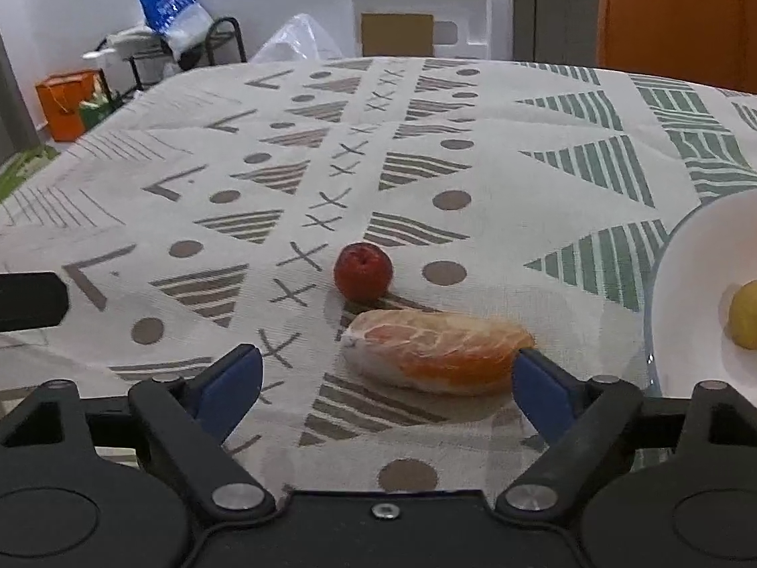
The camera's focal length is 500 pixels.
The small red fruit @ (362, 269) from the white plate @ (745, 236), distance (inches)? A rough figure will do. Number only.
6
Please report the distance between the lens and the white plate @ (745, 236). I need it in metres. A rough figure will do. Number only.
0.17
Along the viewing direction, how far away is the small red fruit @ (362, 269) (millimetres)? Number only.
197
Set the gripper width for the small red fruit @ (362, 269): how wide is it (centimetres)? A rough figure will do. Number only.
2
